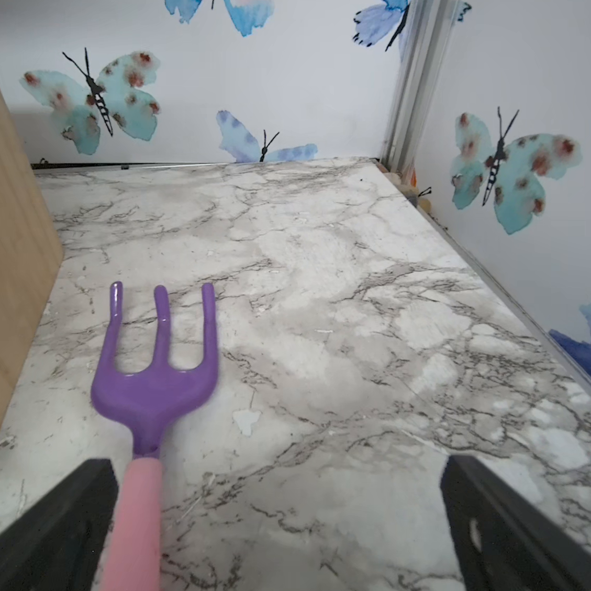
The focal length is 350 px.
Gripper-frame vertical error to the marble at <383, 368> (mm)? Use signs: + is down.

61

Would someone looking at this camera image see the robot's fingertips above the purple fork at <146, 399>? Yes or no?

no

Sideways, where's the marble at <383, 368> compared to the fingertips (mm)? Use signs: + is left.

-68

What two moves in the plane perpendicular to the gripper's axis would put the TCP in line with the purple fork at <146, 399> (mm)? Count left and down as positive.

[72, 50]

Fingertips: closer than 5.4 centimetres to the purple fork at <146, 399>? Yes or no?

no

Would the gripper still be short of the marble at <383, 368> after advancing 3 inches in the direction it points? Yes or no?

yes

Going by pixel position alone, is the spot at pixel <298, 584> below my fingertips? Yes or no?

yes

